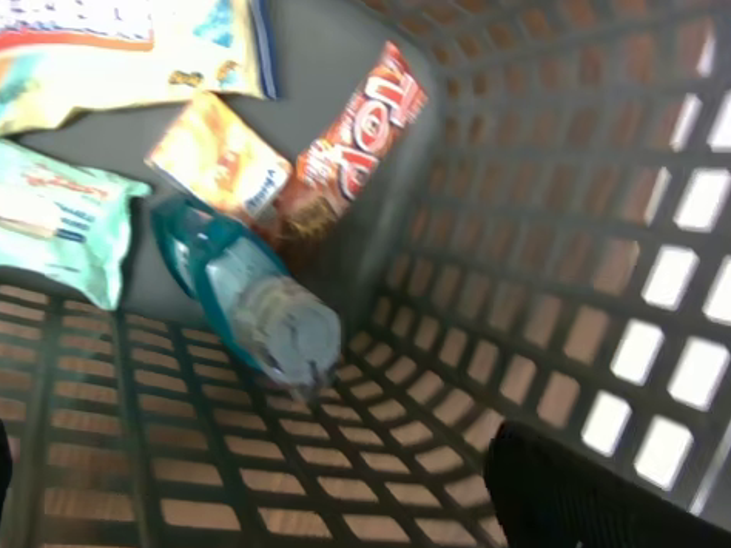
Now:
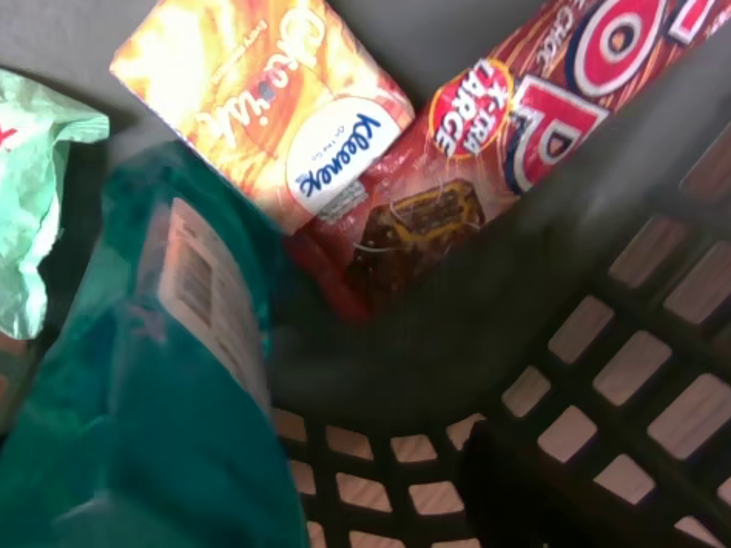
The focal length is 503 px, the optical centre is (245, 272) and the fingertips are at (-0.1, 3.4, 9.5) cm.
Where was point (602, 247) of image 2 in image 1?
[398, 227]
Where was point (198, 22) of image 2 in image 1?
[192, 134]
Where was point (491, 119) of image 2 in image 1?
[327, 167]
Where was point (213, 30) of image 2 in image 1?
[199, 138]
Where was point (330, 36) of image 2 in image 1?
[249, 138]
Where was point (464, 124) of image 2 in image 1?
[316, 171]
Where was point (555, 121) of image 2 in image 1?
[356, 164]
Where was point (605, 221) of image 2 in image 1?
[396, 213]
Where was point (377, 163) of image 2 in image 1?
[280, 194]
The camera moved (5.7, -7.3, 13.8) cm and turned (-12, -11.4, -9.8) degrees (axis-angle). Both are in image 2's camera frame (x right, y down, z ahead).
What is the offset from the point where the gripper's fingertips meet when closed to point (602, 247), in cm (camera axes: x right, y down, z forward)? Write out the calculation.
In image 1: (398, 227)
Lens distortion: small
Without the rotation = (398, 227) rotated by (12, 11.4, 9.8) degrees = (541, 148)
Parallax in y = 148 − 247 = -99 px
Pixels from centre = 148 − 272 = -124 px
Depth = (focal length × move down − pixels from centre × move ahead) ÷ parallax = (503 × (-7.3) − (-124) × 13.8) ÷ (-99) = (-3671.9 − (-1711.2)) ÷ (-99) = -1960.7 ÷ (-99) = 19.8 cm
Right of the camera = (x − centre x) × depth ÷ focal length = (602 − 245) × 19.8 ÷ 503 = 14.1 cm
Down from the camera = (y − centre y) × depth ÷ focal length = (247 − 272) × 19.8 ÷ 503 = -1.0 cm
From the fingertips = (right, down, depth) − fingertips = (14.1, -1.0, 19.8) − (-0.1, 3.4, 9.5) = (14.2, -4.4, 10.3) cm
If I closed now, would that point be between the fingertips? no
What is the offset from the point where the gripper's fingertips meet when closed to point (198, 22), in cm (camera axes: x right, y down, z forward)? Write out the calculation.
In image 1: (192, 134)
Lens distortion: small
Without the rotation = (192, 134) rotated by (12, 11.4, 9.8) degrees = (328, 12)
Parallax in x = 328 − 198 = 130 px
Pixels from centre = 328 − 245 = 83 px
Depth = (focal length × move right − pixels from centre × move ahead) ÷ parallax = (503 × 5.7 − 83 × 13.8) ÷ 130 = (2867.1 − 1145.4) ÷ 130 = 1721.7 ÷ 130 = 13.2 cm
Right of the camera = (x − centre x) × depth ÷ focal length = (198 − 245) × 13.2 ÷ 503 = -1.2 cm
Down from the camera = (y − centre y) × depth ÷ focal length = (22 − 272) × 13.2 ÷ 503 = -6.6 cm
From the fingertips = (right, down, depth) − fingertips = (-1.2, -6.6, 13.2) − (-0.1, 3.4, 9.5) = (-1.1, -10.0, 3.7) cm
If I closed now, would that point be between the fingertips? no
